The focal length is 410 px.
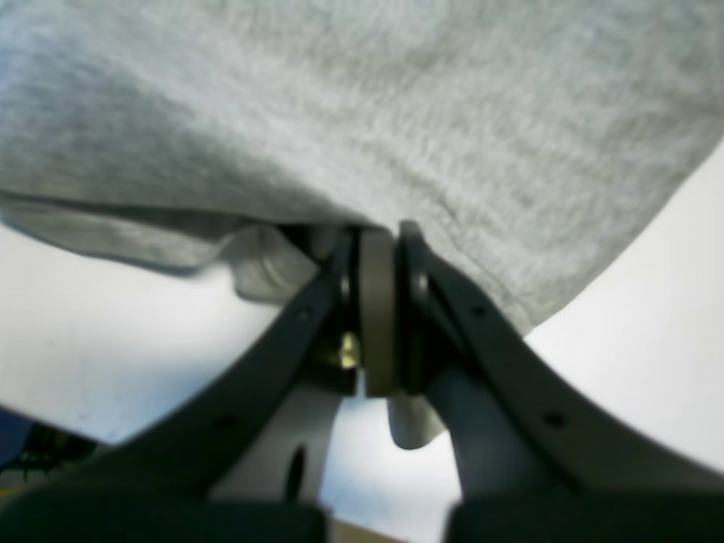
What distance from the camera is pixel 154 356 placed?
0.198 metres

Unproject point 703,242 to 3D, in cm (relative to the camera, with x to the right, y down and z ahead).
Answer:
(21.2, -1.8, 24.1)

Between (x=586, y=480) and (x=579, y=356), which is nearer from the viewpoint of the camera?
(x=586, y=480)

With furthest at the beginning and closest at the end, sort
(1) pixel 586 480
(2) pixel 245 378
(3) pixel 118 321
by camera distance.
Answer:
(3) pixel 118 321 → (2) pixel 245 378 → (1) pixel 586 480

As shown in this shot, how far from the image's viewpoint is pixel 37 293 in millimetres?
192

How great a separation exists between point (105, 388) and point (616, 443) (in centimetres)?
20.9

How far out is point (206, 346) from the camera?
0.657ft

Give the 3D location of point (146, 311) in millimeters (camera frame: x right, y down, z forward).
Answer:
(-98, 19, 197)

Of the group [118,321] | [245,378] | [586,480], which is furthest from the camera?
[118,321]

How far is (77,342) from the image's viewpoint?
194 mm

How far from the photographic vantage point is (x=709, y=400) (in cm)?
24.5

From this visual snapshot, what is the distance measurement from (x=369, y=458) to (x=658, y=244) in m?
0.209

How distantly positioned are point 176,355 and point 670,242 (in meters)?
0.282

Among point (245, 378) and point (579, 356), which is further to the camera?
point (579, 356)

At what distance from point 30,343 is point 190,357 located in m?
0.067

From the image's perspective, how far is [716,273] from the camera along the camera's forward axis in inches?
9.55

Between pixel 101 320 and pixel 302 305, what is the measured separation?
151 mm

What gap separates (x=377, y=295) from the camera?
0.093 m

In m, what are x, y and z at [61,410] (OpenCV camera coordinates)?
(-0.133, 0.062, 0.192)

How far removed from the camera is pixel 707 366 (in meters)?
0.244

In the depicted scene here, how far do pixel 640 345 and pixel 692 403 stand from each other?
2.18 inches

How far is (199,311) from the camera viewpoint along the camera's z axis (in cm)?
20.0
